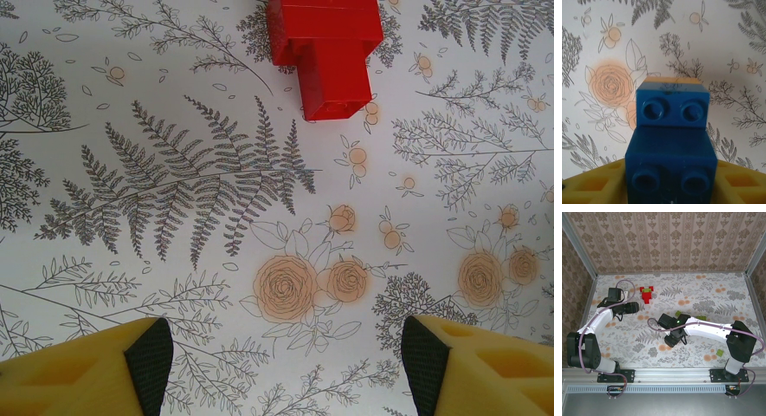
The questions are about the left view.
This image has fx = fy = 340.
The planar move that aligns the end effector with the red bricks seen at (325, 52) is two centimetres right and seven centimetres up.
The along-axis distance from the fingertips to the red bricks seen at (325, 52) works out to fifteen centimetres.
